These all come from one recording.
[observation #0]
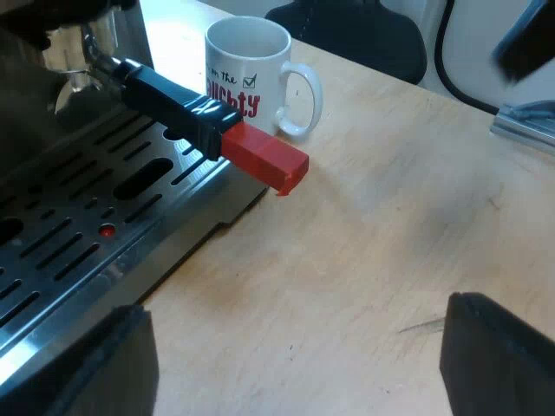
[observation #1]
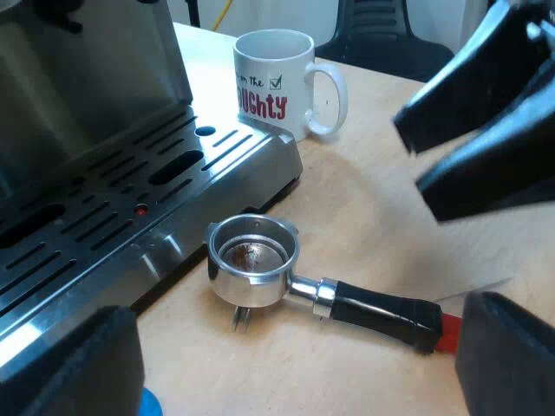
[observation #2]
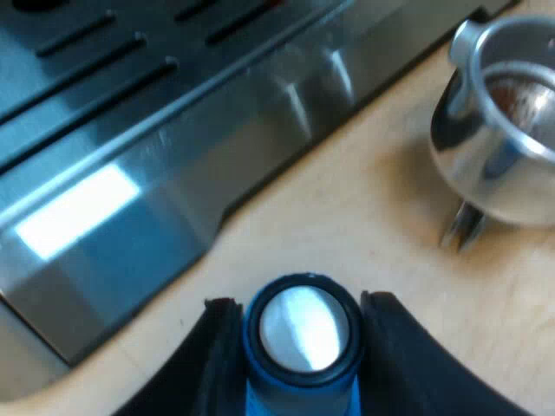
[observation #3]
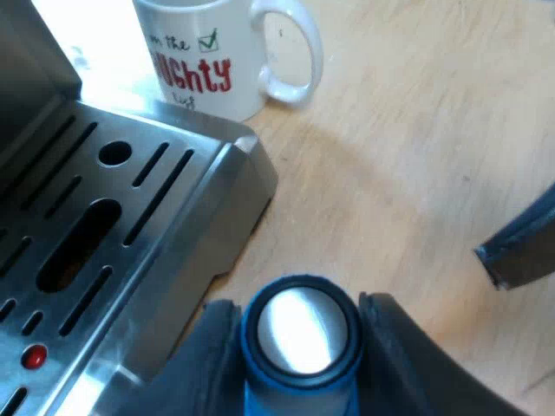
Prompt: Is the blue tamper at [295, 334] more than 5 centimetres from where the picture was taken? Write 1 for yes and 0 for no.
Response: 1

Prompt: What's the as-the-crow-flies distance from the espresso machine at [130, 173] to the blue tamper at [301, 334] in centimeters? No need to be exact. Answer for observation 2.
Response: 7

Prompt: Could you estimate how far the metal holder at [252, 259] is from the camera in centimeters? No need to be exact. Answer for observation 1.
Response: 36

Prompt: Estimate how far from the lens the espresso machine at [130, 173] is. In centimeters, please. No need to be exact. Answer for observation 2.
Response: 15

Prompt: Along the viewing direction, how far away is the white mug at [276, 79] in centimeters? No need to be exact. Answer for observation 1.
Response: 50

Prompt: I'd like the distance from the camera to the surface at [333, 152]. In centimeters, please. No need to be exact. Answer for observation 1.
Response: 54

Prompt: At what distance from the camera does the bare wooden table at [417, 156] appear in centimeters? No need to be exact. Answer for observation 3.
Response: 35

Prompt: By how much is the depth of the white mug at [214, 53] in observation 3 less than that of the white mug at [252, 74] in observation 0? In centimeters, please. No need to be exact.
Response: 15

